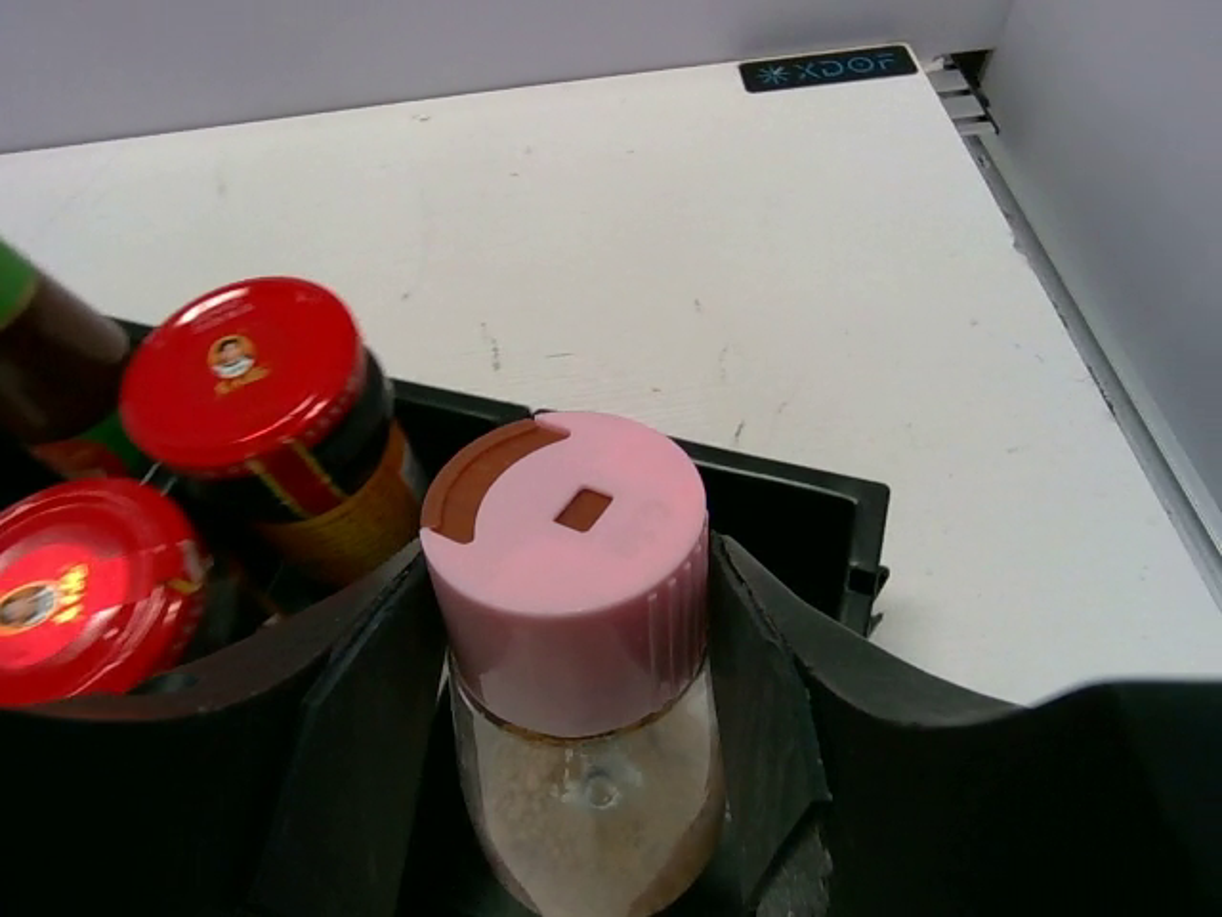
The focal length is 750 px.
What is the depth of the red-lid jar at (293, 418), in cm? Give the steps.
True span ≈ 6.0 cm
Opposite edges: (227, 507), (358, 333)
Apparent span = √((358 − 227)² + (507 − 333)²) = 218 px
Depth = focal length × true span / apparent span = 750 × 6.0 / 218 = 20.6 cm
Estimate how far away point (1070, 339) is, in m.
0.354
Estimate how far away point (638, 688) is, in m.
0.116
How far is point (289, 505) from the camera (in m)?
0.210
